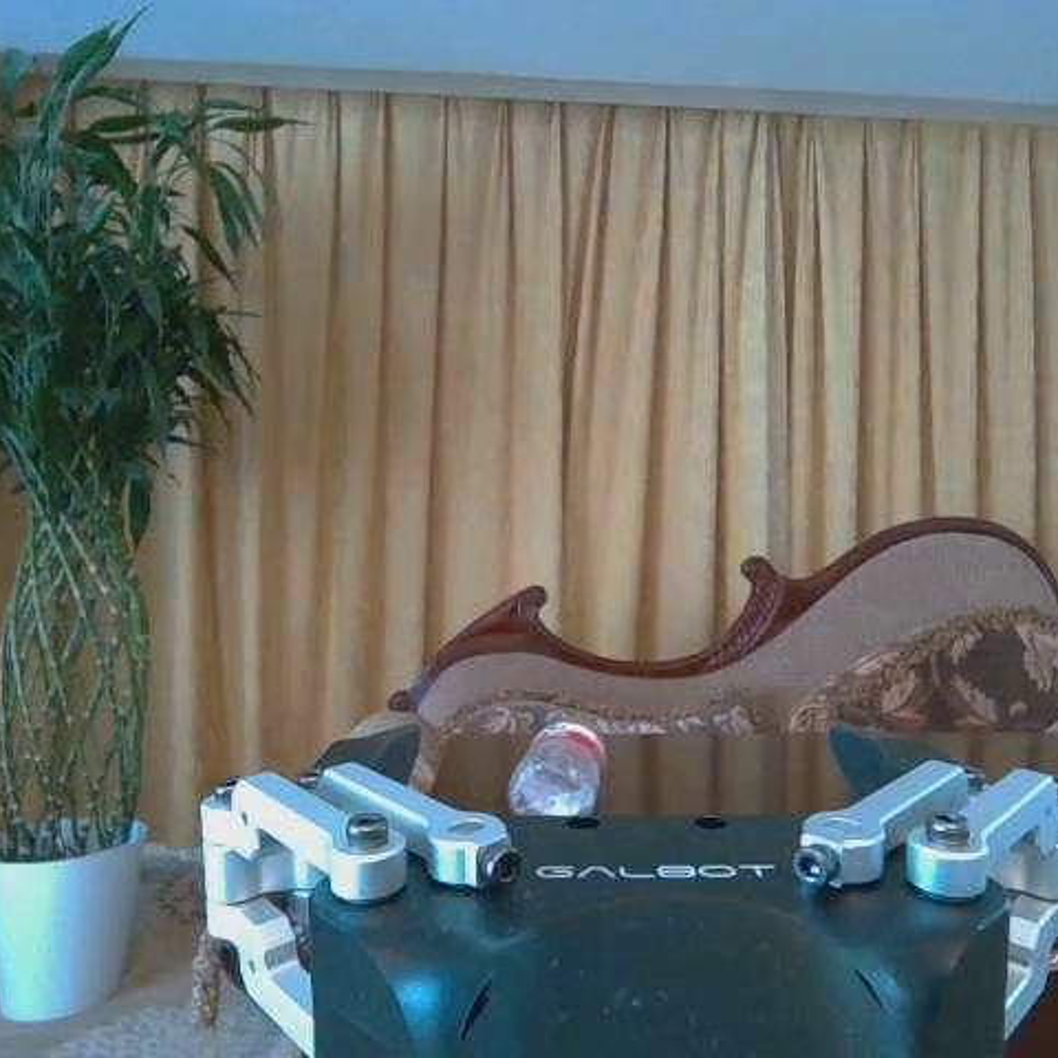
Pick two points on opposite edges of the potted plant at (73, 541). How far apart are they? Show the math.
Real span ≈ 201.9 cm
Opposite edges: (70, 1013), (78, 43)
Span in pixels = √((78 − 70)² + (1013 − 43)²) = 970 px
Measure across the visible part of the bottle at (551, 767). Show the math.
Real span ≈ 6.6 cm
Opposite edges: (517, 766), (603, 771)
Span in pixels = √((603 − 517)² + (771 − 766)²) = 86 px
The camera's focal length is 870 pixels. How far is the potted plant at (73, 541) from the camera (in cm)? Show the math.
Depth = focal length × real span ÷ span in pixels = 870 × 201.9 ÷ 970 = 181.1 cm
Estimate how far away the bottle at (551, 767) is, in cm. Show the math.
Depth = focal length × real span ÷ span in pixels = 870 × 6.6 ÷ 86 = 66.8 cm
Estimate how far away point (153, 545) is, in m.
2.53
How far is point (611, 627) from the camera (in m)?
2.69
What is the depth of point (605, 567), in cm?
269.0
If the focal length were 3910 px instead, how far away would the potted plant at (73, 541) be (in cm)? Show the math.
Depth = focal length × real span ÷ span in pixels = 3910 × 201.9 ÷ 970 = 813.8 cm
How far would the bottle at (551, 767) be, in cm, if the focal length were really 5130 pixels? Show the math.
Depth = focal length × real span ÷ span in pixels = 5130 × 6.6 ÷ 86 = 393.7 cm
